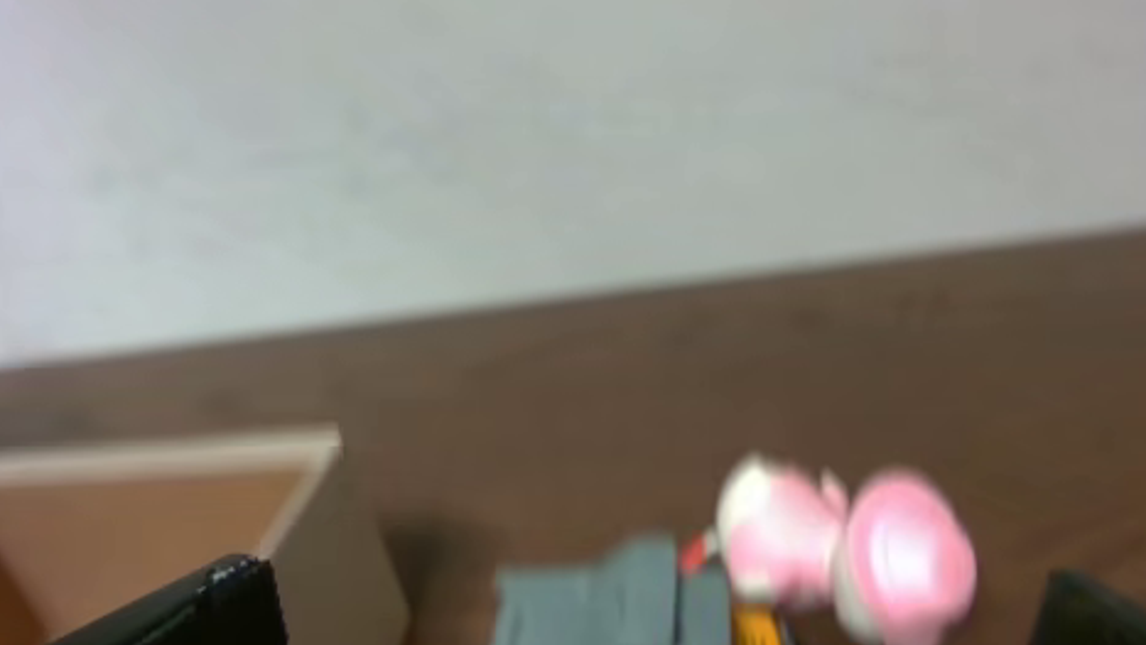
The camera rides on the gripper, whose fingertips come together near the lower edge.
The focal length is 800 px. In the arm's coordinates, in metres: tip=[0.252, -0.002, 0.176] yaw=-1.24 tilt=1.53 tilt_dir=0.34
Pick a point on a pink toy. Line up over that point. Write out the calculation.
Pink toy: at (879, 557)
Spot straight below the gripper: below the image
Offset right in the image ≈ 0.057 m
Offset up in the image ≈ 0.147 m
Image right, in the arm's axes = (cos(yaw), sin(yaw)) = (cos(-1.24), sin(-1.24)) = (0.325, -0.946)
Image up, in the arm's axes = (-sin(yaw), cos(yaw)) = (0.946, 0.325)
Move = offset right · image right + offset up · image up = 0.057 · (0.325, -0.946) + 0.147 · (0.946, 0.325) = (0.158, -0.006) m
Target = tip + move = (0.252, -0.002) + (0.158, -0.006) = (0.410, -0.008) m
Distance to move = √(0.158² + (-0.006)²) = 0.158 m
Already lined up (within 0.02 m)? 0.158 ≥ 0.02, so no
